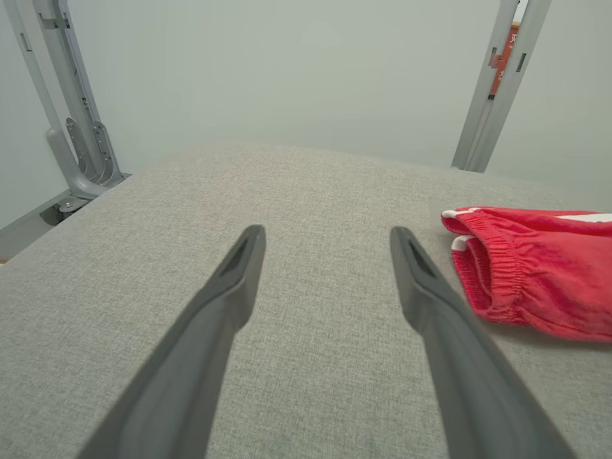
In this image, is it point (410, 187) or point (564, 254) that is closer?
point (564, 254)

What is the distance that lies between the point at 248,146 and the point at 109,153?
69.9 cm

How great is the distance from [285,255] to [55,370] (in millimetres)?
173

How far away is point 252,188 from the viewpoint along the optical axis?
14.22 inches

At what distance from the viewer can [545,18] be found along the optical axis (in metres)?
0.525

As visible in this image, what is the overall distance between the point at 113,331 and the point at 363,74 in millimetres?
666

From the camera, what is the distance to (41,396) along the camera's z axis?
0.187 m

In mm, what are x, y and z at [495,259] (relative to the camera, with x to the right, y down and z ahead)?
(123, 20, 196)

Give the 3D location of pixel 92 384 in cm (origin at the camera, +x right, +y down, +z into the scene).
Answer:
(-13.0, 9.4, 19.2)

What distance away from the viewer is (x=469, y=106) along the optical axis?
2.154ft

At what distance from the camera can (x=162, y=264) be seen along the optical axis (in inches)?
10.48

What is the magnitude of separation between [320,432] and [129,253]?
21.4 centimetres

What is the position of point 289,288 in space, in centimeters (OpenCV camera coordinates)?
(-1.2, 4.6, 24.4)

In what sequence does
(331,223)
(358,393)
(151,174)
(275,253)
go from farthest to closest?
(151,174) → (331,223) → (275,253) → (358,393)

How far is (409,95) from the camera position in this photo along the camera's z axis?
67.2 cm

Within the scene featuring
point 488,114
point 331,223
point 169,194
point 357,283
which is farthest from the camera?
point 488,114

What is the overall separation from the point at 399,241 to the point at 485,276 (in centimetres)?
16.0

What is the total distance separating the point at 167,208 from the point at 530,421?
0.341 m

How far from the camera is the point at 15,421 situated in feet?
0.582

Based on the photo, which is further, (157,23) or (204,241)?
(157,23)

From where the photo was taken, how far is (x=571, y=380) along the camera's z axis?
0.616ft

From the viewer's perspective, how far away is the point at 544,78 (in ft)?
1.901

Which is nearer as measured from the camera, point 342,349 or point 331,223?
point 342,349
